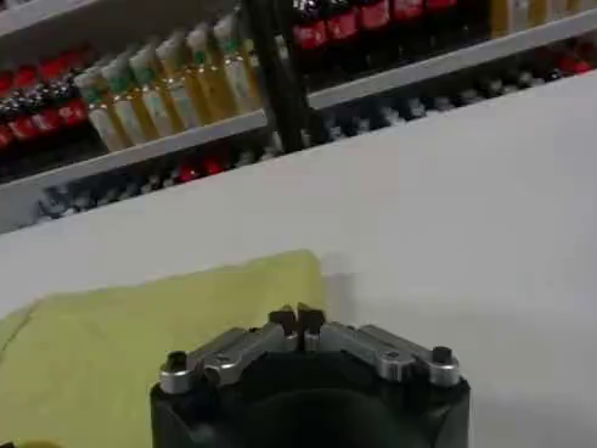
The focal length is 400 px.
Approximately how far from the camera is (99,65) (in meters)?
1.020

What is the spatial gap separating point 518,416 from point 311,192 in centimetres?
26.4

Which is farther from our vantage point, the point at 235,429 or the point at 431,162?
the point at 431,162

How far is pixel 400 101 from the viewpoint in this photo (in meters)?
1.112

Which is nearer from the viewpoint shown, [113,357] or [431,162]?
[113,357]

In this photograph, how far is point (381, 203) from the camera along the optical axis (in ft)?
1.144

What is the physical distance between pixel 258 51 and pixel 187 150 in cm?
44.7

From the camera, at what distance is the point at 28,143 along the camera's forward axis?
1012 millimetres

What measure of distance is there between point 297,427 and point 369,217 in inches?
9.48

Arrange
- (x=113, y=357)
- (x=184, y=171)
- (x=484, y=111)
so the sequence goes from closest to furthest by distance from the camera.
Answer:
1. (x=113, y=357)
2. (x=484, y=111)
3. (x=184, y=171)

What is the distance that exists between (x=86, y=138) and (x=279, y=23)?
1.856 feet

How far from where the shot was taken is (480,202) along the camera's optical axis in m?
0.313

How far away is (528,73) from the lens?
3.433 ft

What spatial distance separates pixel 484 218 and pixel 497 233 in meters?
0.020

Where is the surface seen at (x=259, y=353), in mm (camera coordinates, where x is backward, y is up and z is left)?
(-155, -50, 15)

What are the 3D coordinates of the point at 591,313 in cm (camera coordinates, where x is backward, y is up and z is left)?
(-20.9, -4.6, -15.1)

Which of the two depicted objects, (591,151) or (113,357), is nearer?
(113,357)

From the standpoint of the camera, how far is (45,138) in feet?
3.310

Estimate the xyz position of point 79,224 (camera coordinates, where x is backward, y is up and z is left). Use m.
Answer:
(-0.493, -0.001, 0.274)

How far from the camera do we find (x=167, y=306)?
0.285 m

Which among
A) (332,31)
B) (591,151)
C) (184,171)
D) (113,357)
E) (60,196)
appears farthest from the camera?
(60,196)

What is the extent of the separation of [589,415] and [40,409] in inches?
11.45

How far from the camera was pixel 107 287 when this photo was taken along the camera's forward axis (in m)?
0.350
